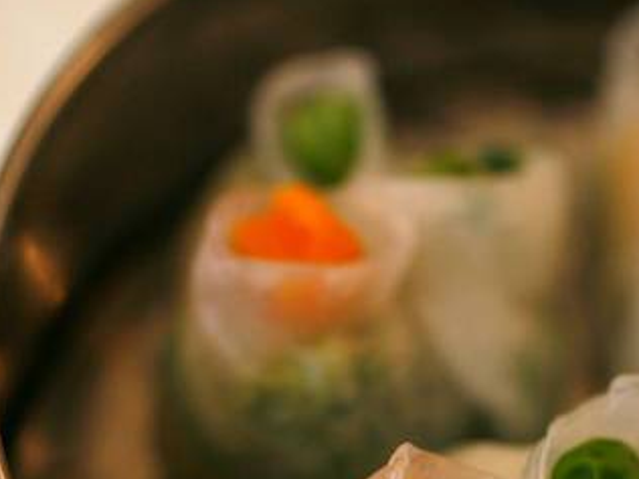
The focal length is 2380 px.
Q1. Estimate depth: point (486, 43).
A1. It's about 362 millimeters away.

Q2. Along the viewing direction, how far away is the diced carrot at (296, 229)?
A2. Somewhere near 282 millimeters.

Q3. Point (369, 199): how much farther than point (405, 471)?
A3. My estimate is 42 millimeters.

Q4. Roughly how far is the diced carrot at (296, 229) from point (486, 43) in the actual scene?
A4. ~93 millimeters

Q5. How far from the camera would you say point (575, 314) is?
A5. Maybe 326 millimeters.

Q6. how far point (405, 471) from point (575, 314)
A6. Roughly 82 millimeters in a straight line.

